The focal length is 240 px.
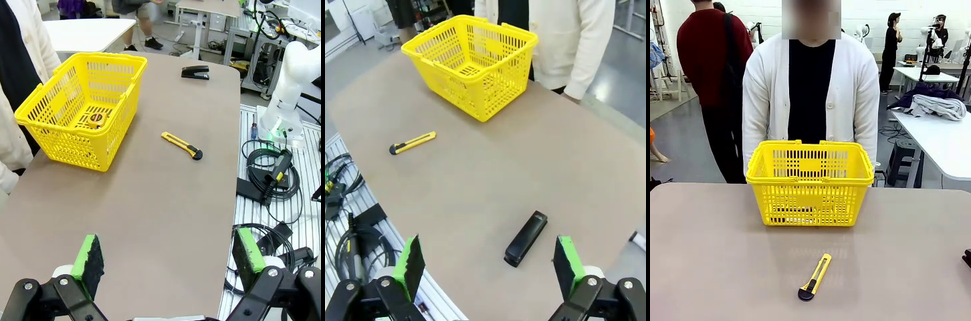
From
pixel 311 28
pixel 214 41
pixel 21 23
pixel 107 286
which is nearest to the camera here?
pixel 107 286

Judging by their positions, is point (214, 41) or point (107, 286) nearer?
point (107, 286)

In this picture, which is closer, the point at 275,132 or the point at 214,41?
the point at 275,132

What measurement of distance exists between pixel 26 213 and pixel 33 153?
0.278 meters

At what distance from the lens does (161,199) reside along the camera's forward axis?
0.604 metres

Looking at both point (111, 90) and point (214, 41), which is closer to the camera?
point (111, 90)

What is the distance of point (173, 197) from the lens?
61.1cm

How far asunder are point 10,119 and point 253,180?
2.672 feet

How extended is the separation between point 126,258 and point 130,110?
0.414m

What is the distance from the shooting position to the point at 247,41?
2.694 metres

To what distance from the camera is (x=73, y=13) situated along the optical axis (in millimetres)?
3369

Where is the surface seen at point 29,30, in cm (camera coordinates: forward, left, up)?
(58.0, 39.2, 39.0)

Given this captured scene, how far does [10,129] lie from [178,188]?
51.5cm

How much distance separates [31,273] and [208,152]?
578mm

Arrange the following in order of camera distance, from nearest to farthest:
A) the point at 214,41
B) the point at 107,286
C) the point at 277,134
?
the point at 107,286, the point at 277,134, the point at 214,41

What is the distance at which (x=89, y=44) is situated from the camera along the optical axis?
1.217 metres

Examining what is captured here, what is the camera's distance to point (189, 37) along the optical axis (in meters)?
3.465

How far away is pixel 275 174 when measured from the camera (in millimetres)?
789

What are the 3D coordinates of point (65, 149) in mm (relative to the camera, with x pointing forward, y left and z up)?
(582, 241, 28)

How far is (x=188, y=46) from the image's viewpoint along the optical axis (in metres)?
3.227

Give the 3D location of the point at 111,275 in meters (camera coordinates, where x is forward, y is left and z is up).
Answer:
(0.476, 0.106, -0.249)

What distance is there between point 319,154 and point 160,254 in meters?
0.861

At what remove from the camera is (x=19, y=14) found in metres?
0.520
